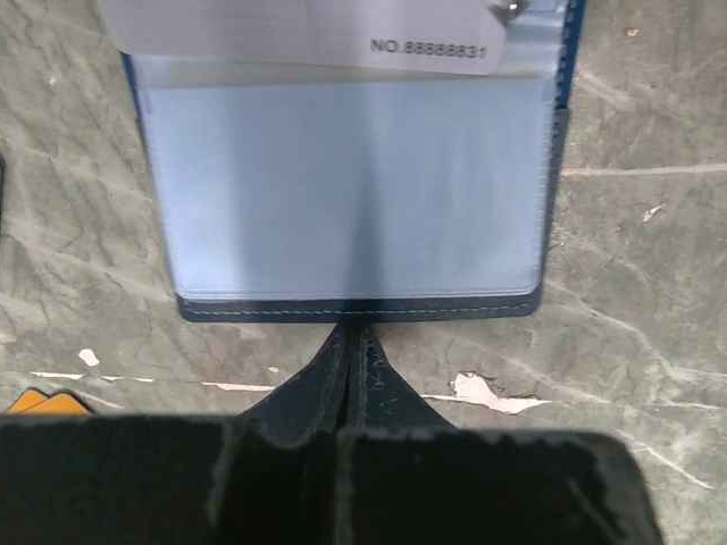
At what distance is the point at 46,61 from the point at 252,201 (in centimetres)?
5.9

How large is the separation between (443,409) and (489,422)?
1.7cm

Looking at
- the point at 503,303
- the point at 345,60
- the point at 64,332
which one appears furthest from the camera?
the point at 64,332

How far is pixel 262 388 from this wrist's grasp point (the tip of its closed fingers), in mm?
42

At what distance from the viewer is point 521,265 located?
0.417 ft

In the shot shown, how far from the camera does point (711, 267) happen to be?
135 millimetres

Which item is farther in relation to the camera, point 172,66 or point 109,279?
point 109,279

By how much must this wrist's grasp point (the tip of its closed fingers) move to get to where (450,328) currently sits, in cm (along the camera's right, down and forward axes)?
(2.8, -0.1, 0.0)

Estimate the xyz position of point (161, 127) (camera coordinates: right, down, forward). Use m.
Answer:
(-0.045, -0.032, 0.111)

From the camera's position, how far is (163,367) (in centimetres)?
16.3

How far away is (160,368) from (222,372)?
20 mm

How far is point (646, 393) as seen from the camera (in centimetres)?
15.9

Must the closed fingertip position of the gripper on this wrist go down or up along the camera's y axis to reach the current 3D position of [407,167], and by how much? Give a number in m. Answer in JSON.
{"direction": "up", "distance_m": 0.043}

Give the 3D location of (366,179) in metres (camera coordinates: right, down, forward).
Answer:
(0.001, -0.022, 0.116)

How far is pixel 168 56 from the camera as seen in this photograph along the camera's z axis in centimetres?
10.4

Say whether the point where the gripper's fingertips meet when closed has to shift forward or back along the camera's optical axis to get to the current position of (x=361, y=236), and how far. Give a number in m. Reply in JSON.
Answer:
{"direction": "back", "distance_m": 0.027}

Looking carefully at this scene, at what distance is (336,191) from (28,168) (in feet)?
0.274

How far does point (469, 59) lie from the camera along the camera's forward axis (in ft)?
0.340

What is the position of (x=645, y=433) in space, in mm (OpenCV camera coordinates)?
(99, 57, 168)

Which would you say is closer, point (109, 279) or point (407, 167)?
point (407, 167)

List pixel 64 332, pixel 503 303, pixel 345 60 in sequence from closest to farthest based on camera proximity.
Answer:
1. pixel 345 60
2. pixel 503 303
3. pixel 64 332

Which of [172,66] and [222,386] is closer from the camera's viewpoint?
[172,66]

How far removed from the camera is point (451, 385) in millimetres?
161

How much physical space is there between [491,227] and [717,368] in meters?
0.096

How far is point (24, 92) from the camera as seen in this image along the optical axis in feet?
0.398

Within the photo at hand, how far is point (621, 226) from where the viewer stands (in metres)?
0.130

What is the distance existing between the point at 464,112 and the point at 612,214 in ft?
0.170
